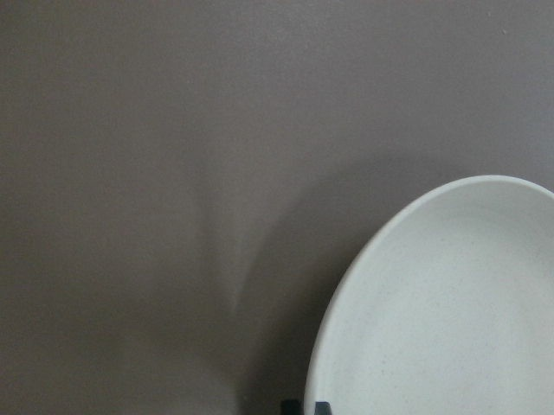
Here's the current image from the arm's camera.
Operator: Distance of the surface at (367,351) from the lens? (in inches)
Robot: 7.2 in
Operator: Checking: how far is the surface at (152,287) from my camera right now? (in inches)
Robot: 6.3 in
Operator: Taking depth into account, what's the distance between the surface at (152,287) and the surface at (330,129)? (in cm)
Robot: 10.8 cm
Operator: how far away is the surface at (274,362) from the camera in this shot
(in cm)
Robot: 17.5 cm
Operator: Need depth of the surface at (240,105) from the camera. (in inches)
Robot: 7.0 in
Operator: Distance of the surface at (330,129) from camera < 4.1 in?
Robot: no
